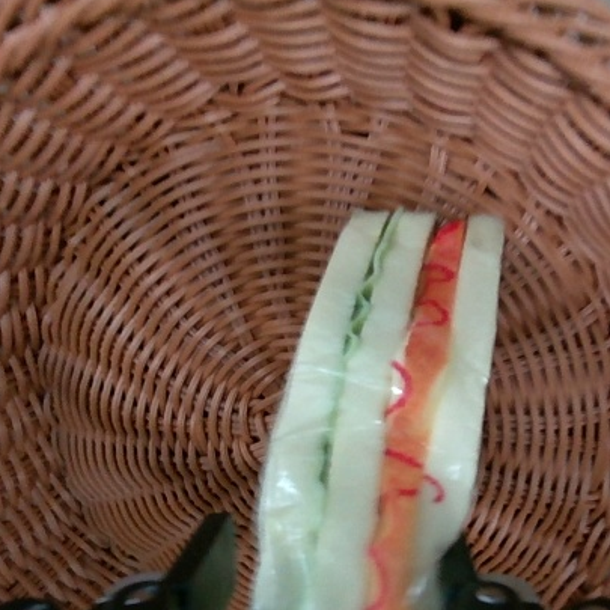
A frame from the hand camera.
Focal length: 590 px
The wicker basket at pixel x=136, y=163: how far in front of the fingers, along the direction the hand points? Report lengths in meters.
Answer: roughly 0.052 m
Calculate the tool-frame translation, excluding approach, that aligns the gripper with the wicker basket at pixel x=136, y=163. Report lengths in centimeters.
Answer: 6.9 cm to the left, 10.9 cm up
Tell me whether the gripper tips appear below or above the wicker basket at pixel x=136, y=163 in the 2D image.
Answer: below
